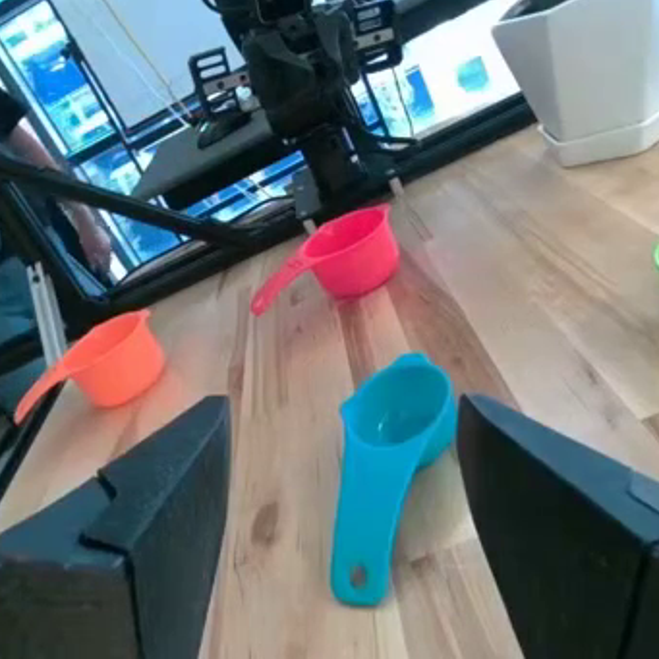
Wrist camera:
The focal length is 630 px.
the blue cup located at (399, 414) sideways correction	right by 1.9 inches
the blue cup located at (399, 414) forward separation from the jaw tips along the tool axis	8.4 inches
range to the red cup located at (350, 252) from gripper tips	15.8 inches
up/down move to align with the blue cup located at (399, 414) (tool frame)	down by 4.7 inches
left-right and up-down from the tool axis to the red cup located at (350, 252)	right by 1.4 inches; down by 2.9 inches
